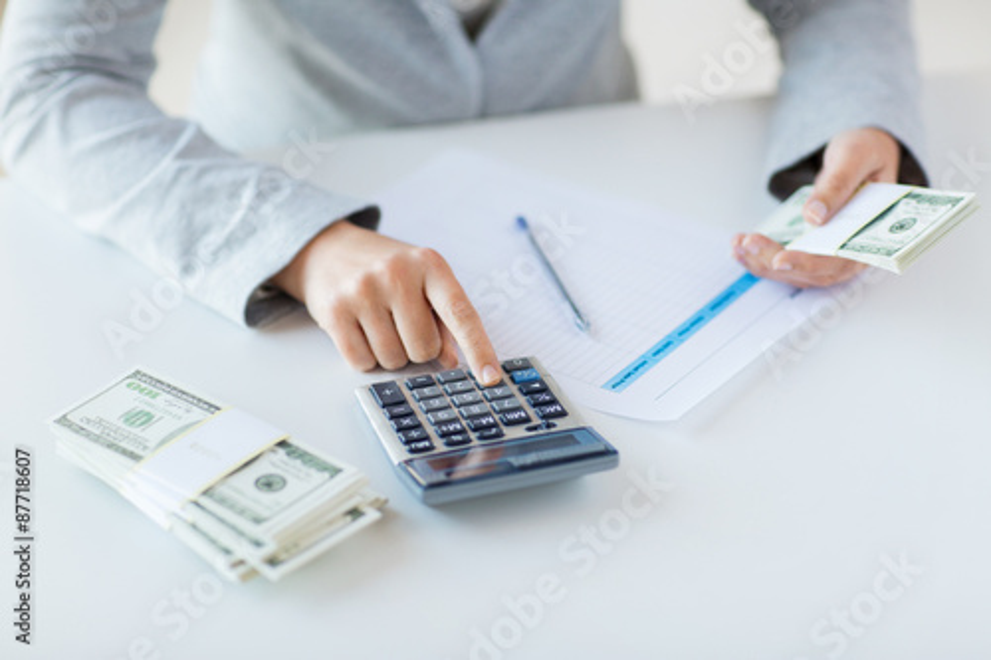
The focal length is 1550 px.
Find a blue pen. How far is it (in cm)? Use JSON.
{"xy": [553, 276], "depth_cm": 92.9}
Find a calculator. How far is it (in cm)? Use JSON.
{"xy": [482, 433], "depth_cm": 77.4}
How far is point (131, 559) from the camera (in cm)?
72.7
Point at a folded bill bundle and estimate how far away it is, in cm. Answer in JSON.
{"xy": [217, 476], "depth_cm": 73.5}
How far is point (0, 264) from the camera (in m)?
0.953
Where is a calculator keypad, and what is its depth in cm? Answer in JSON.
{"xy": [466, 407], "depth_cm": 79.4}
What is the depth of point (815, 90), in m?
1.079
